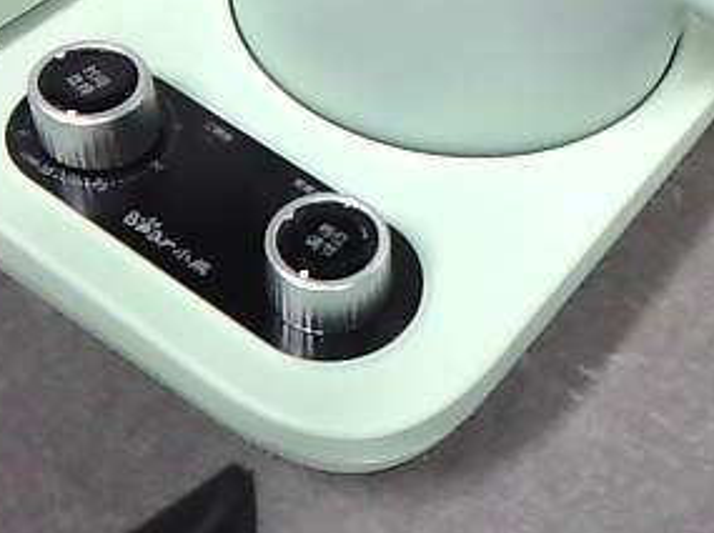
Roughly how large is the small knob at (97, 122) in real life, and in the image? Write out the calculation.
Actual span ≈ 3.7 cm
Endpoints: (80, 44), (108, 169)
Apparent span = √((108 − 80)² + (169 − 44)²) = 128 px
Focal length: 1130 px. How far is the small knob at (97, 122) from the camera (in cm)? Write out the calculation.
Distance = focal length × actual span ÷ apparent span = 1130 × 3.7 ÷ 128 = 32.7 cm
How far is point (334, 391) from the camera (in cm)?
28.9
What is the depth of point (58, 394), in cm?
33.9
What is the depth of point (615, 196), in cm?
34.1
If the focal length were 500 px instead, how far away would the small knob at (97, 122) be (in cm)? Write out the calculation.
Distance = focal length × actual span ÷ apparent span = 500 × 3.7 ÷ 128 = 14.5 cm
